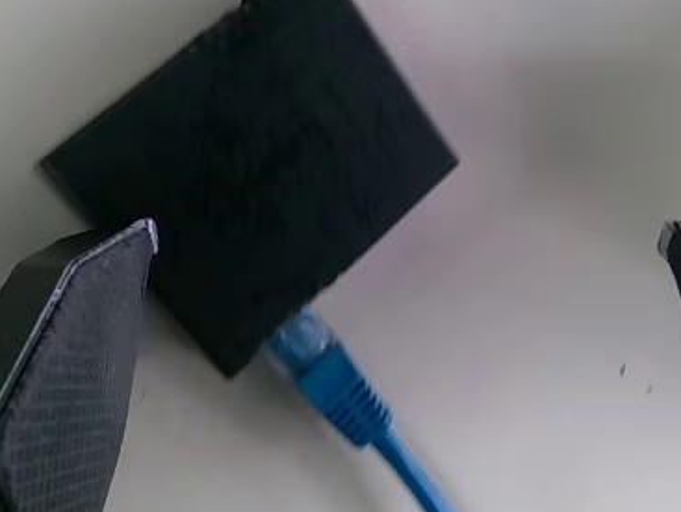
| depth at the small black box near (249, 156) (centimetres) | 10.5 |
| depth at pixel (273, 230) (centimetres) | 10.8 |
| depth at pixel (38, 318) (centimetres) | 6.7 |
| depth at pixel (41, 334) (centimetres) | 6.6 |
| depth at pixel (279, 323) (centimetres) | 11.0 |
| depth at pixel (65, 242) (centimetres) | 8.4 |
